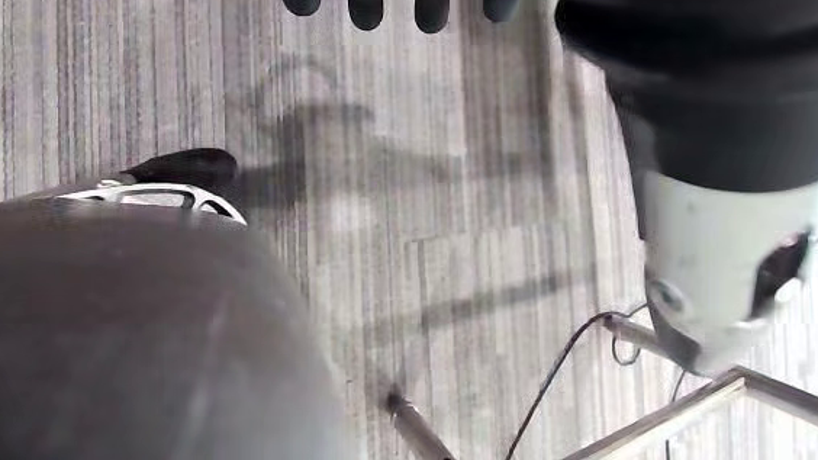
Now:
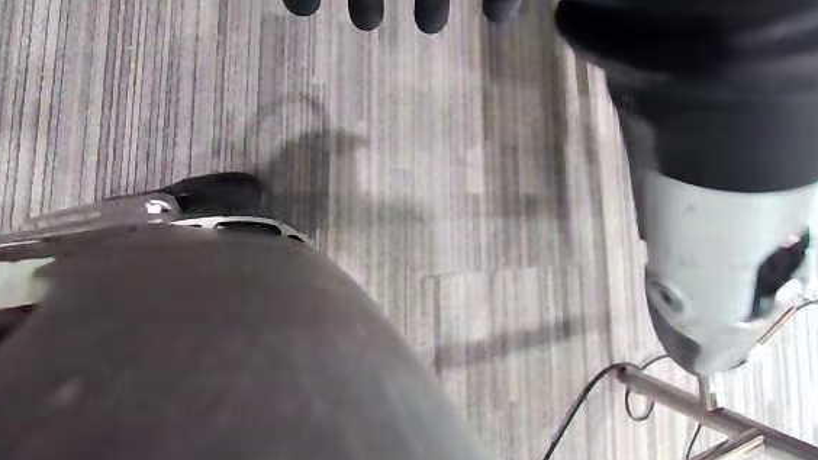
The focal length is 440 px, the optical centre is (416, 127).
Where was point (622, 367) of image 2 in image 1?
[609, 316]
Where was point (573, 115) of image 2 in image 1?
[557, 72]
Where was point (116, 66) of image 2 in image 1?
[69, 44]
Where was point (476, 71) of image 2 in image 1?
[455, 32]
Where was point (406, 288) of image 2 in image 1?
[390, 253]
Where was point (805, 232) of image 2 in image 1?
on the gripper
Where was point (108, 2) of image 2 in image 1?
out of view
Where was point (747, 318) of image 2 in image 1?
on the gripper
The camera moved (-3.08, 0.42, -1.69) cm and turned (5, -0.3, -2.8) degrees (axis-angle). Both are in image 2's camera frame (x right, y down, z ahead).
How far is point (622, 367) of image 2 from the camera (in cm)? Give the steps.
Same point in image 1: (609, 316)
Lens distortion: small
Without the rotation = (609, 316) rotated by (-5, 0.3, 2.8) degrees = (609, 374)
Disparity in x = 609 - 622 = -13 px
Pixels from centre = 609 - 416 = 193 px
Depth = (focal length * move right - pixels from centre * move ahead) / disparity = (440 * (-3.08) - 193 * (-1.69)) / (-13) = (-1355.2 - (-326.17)) / (-13) = -1029.03 / (-13) = 79.2 cm
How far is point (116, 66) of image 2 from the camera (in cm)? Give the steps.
Same point in image 1: (69, 44)
Lens distortion: small
Without the rotation = (69, 44) rotated by (-5, 0.3, 2.8) degrees = (81, 67)
Disparity in x = 81 - 116 = -35 px
Pixels from centre = 81 - 416 = -335 px
Depth = (focal length * move right - pixels from centre * move ahead) / disparity = (440 * (-3.08) - (-335) * (-1.69)) / (-35) = (-1355.2 - 566.15) / (-35) = -1921.35 / (-35) = 54.9 cm
